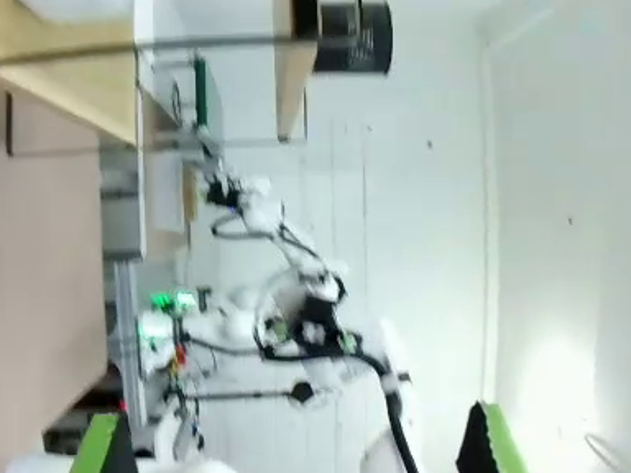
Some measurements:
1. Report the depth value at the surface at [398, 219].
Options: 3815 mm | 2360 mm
3815 mm
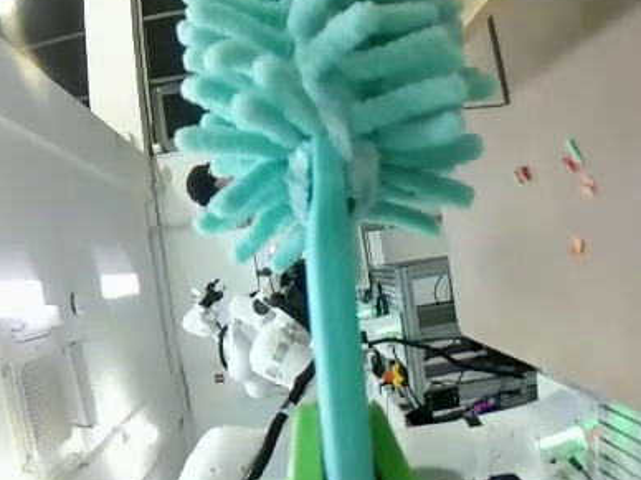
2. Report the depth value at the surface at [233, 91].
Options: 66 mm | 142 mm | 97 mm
142 mm
